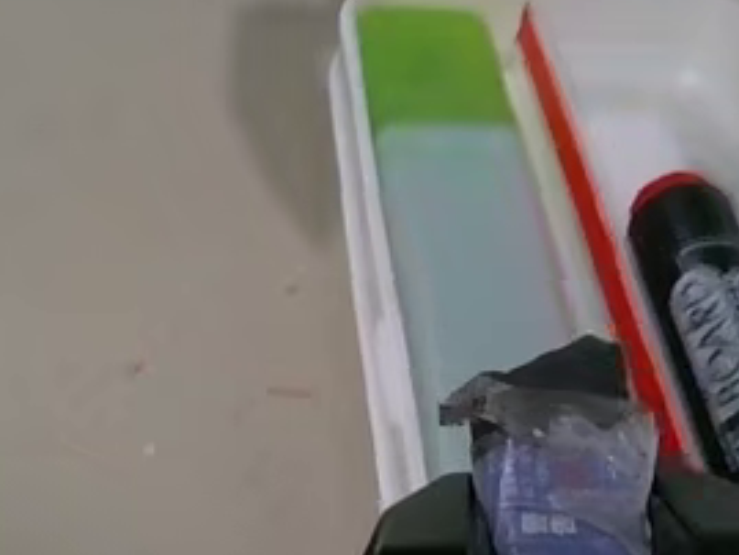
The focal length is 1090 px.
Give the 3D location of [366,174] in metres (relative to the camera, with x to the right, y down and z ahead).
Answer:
(0.000, -0.018, 0.196)

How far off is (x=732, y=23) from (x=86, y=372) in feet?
0.501

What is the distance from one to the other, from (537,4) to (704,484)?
0.537 ft

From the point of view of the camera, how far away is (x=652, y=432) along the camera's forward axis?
0.088 m

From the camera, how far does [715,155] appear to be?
228 millimetres

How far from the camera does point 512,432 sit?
0.290ft

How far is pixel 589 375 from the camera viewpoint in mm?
95

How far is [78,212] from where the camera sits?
0.685ft

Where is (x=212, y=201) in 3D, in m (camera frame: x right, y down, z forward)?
(-0.029, -0.014, 0.212)

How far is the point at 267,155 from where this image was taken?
0.728 ft

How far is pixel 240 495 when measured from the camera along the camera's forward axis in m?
0.167

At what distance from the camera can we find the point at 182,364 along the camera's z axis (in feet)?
0.607

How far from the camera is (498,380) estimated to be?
9.4cm

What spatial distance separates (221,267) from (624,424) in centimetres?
12.2

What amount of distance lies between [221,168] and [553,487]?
147 mm

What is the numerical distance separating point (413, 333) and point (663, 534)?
98 mm

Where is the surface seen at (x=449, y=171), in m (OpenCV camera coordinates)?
(0.014, -0.018, 0.195)

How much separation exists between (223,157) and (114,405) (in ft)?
0.206
